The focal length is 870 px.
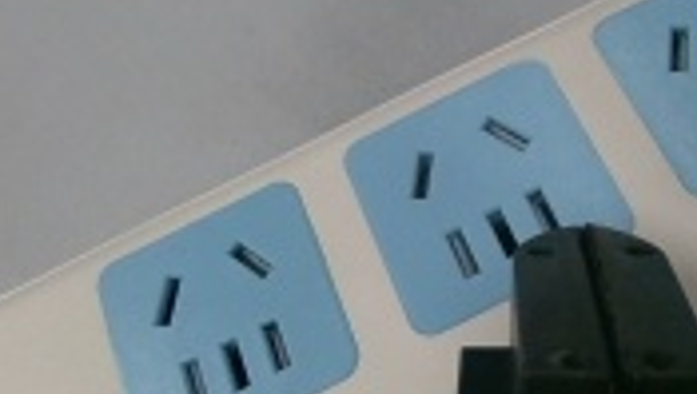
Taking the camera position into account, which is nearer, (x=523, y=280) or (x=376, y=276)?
(x=523, y=280)

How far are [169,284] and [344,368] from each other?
3.1 centimetres

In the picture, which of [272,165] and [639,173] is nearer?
[639,173]

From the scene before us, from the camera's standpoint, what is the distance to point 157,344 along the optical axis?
0.13 metres

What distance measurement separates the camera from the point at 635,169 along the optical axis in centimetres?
11.8

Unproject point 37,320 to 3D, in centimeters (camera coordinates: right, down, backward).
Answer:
(-4.6, 1.9, -13.9)

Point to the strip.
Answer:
(444, 376)

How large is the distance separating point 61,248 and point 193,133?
34 mm

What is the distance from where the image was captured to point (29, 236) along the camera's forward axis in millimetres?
187

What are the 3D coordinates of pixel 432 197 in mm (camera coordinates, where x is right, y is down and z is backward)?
(13, 0, -126)

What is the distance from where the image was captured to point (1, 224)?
0.626ft

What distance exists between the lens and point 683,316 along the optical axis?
7.7cm

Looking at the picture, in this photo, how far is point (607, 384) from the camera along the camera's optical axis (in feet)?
0.23

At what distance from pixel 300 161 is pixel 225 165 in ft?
0.15

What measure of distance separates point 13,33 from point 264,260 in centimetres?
11.5

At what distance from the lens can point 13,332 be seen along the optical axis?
0.14 metres

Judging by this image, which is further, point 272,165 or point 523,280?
point 272,165

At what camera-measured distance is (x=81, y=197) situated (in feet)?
0.61
